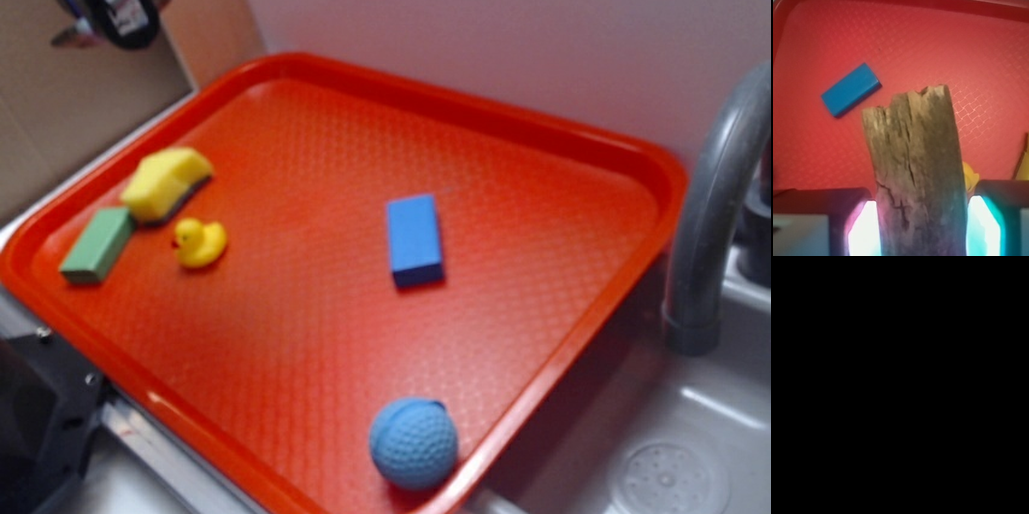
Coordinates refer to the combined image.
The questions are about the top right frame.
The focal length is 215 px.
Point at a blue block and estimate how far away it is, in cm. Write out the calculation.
Position in the image: (851, 90)
Edge pixels: (827, 108), (874, 73)
Apparent size = √((874 − 827)² + (108 − 73)²) = 59 px
Actual size ≈ 6.2 cm
Distance from the camera = focal length × actual size ÷ apparent size = 215 × 6.2 ÷ 59 = 22.6 cm
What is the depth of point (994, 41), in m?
0.235
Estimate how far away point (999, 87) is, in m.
0.230
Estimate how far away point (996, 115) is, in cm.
22.7
